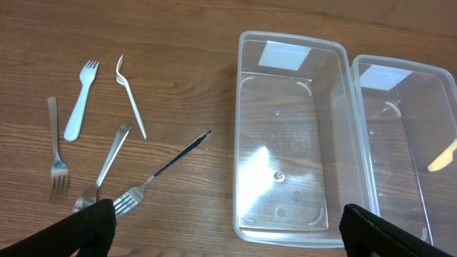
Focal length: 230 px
Q: Robot self-check: advance 10 centimeters in gripper direction; still short of the metal fork at pixel x=129, y=200? Return a boolean.
A: true
Q: State the distance between the gripper fingertips and the thin white plastic fork at pixel x=121, y=79.
A: roughly 40.0 centimeters
Q: The metal fork at pixel x=129, y=200 sits on which side of the fingers, left or right?
A: left
